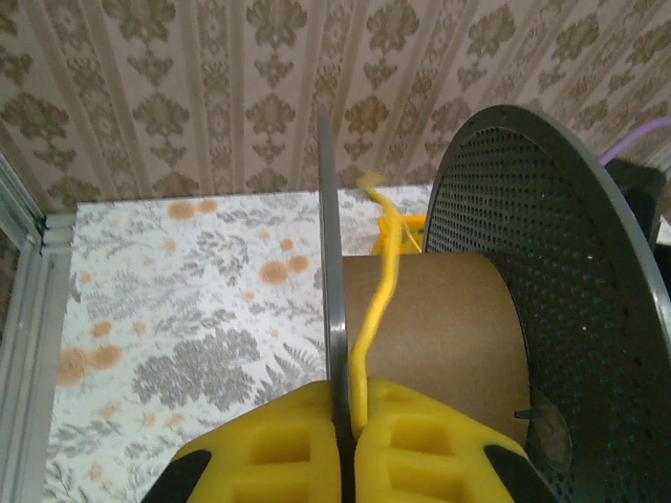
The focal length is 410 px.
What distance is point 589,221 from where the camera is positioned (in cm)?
9.5

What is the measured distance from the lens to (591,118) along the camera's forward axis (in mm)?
724

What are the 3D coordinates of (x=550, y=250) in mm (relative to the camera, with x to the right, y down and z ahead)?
(58, 0, 111)

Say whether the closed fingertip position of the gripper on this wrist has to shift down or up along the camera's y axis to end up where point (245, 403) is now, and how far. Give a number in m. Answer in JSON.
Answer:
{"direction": "down", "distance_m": 0.154}

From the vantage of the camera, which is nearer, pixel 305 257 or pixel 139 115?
pixel 139 115

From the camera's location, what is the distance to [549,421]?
112 mm

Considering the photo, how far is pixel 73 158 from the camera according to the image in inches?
21.59

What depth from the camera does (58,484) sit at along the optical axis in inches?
16.78

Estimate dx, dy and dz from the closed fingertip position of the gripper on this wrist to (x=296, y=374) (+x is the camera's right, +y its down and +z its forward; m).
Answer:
(-0.058, 0.126, 0.441)

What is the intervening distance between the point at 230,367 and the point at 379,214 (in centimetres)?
35.4

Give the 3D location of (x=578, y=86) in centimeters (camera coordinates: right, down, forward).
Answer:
(38.4, -26.6, 64.9)

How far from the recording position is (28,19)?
40.1cm

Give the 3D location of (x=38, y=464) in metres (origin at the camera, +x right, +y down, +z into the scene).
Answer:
(-0.323, 0.229, 0.435)

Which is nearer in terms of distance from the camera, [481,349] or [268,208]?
[481,349]

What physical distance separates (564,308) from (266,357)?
47.8cm

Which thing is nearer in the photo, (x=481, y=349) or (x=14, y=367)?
(x=481, y=349)

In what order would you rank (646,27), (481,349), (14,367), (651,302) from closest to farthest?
(651,302) → (481,349) → (14,367) → (646,27)

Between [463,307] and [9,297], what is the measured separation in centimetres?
66.1

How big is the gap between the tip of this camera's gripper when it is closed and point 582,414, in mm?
58

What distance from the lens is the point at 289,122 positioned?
0.582m

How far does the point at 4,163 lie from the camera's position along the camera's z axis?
0.522 m

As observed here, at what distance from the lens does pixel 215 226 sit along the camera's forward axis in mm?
637

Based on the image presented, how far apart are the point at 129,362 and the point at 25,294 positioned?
0.197 metres

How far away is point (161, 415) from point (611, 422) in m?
0.499

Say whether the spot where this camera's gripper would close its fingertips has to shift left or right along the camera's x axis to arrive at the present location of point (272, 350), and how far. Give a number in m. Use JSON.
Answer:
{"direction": "left", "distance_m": 0.092}

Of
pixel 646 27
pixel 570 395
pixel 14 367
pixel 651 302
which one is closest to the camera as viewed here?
pixel 651 302

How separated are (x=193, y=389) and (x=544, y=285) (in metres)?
0.483
